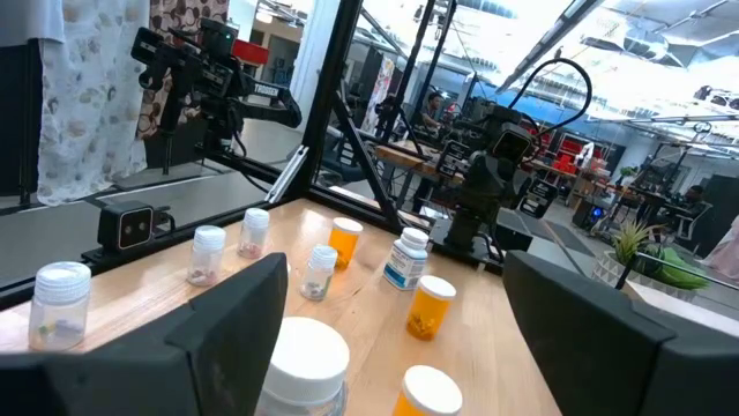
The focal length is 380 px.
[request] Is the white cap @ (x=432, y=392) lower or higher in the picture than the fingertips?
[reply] lower
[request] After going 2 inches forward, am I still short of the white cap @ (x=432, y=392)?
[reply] yes
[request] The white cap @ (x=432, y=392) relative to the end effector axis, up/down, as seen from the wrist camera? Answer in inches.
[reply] down 6.6 inches
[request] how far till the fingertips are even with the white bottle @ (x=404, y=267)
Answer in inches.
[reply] 15.4 inches
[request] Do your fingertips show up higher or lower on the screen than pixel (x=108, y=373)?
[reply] higher
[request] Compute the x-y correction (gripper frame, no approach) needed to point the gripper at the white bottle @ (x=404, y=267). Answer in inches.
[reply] right 1.5 inches / down 8.6 inches
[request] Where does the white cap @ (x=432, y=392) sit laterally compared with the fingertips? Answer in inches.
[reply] right 1.3 inches
